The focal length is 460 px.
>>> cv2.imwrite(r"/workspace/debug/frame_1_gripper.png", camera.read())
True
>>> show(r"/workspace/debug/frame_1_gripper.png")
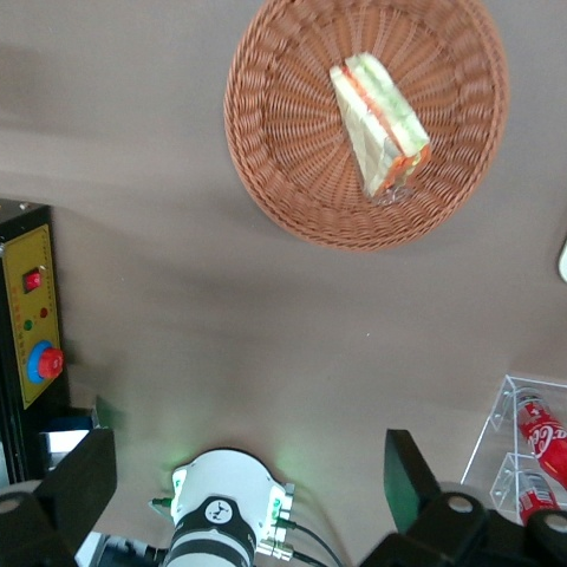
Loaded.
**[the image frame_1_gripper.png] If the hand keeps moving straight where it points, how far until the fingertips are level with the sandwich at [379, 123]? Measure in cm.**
Approx. 31.1 centimetres.

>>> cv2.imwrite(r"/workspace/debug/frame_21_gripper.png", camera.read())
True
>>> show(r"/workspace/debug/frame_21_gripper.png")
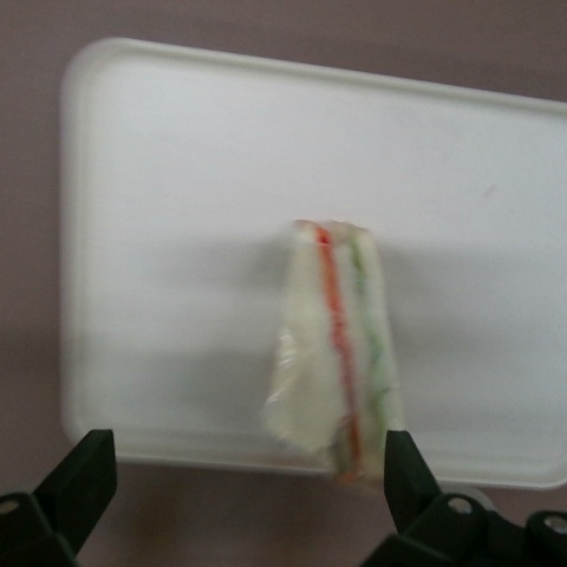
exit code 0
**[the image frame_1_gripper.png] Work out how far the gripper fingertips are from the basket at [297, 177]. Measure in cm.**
Approx. 43.6 centimetres.

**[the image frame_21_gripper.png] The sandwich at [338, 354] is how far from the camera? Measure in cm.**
Approx. 25.8 centimetres.

